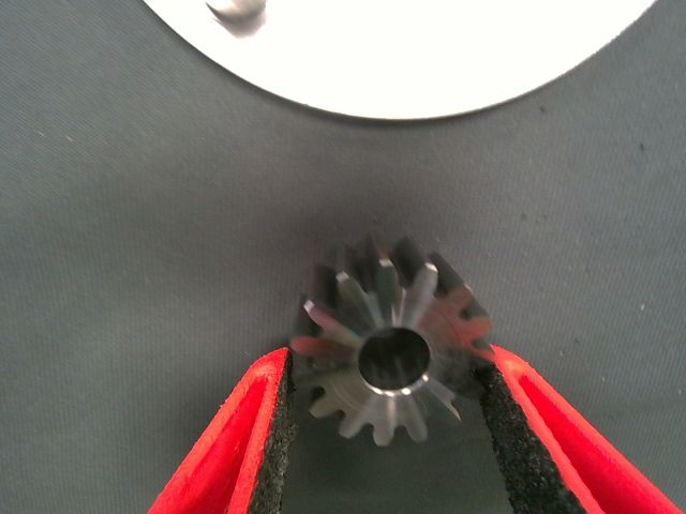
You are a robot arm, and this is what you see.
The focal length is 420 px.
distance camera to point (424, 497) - 0.125m
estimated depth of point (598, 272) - 0.107m
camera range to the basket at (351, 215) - no basket in this image
